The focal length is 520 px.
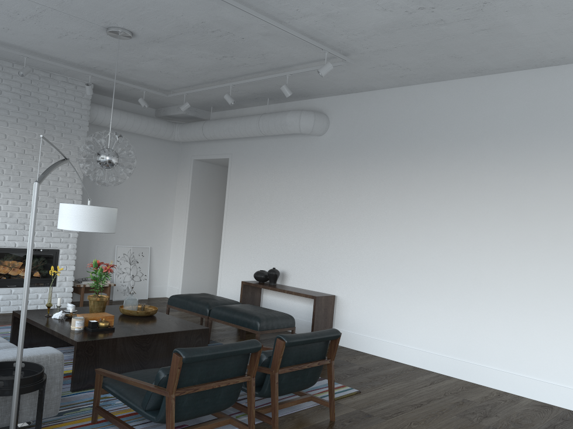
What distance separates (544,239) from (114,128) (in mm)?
6071

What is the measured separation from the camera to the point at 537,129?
5.12 meters

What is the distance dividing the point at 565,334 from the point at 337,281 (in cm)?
266

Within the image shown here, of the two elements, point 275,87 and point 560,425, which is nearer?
point 560,425

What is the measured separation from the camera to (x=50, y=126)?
6943mm

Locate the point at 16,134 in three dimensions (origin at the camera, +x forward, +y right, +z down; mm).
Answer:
(6650, -3475, -1032)

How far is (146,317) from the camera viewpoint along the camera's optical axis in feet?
17.0

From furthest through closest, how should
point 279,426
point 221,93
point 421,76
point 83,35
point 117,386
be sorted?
point 221,93 > point 421,76 > point 83,35 > point 279,426 > point 117,386

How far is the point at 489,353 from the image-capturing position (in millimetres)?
5277

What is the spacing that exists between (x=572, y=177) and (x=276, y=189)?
12.6 feet

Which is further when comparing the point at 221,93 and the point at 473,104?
the point at 221,93

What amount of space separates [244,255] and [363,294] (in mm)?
2212

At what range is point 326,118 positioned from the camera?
690 centimetres

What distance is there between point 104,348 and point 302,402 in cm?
164

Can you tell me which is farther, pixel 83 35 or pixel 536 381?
pixel 83 35

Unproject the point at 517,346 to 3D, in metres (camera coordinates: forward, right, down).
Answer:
(5.10, 2.26, 1.30)

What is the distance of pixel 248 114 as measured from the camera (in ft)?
26.4

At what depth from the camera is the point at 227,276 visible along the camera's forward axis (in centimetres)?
808

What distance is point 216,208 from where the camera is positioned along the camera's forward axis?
9.35 m

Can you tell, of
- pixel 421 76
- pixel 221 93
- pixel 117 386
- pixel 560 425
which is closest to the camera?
pixel 117 386

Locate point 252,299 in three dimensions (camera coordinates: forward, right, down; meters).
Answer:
(7.36, -0.48, 1.21)

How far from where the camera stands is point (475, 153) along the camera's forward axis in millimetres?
5531

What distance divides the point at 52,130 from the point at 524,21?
19.1 ft
